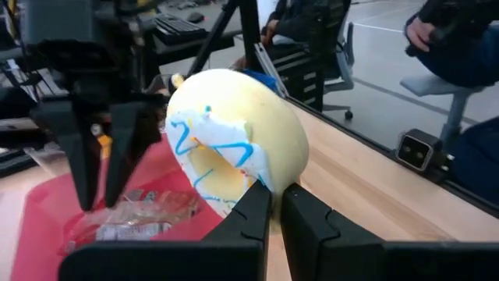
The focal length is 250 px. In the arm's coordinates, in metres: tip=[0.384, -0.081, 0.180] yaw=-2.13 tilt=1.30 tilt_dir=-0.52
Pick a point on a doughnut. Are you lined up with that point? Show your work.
Doughnut: at (235, 131)
Spot straight below the gripper: (275, 187)
Gap right in the picture ≈ -0.012 m
Gap up in the picture ≈ -0.010 m, after correcting for the viewing angle (in raw pixels, the point is above the landing spot)
Picture right, in the arm's axes = (cos(yaw), sin(yaw)) = (cos(-2.13), sin(-2.13)) = (-0.531, -0.848)
Picture up, in the arm's axes = (-sin(yaw), cos(yaw)) = (0.848, -0.531)
Move = gap right × picture right + gap up × picture up = -0.012 × (-0.531, -0.848) + (-0.010) × (0.848, -0.531) = (-0.002, 0.015) m
New position = tip + move = (0.384, -0.081) + (-0.002, 0.015) = (0.382, -0.066) m
Distance to move = √((-0.002)² + 0.015²) = 0.015 m
Lined up (within 0.02 m)? 0.015 < 0.02, so yes
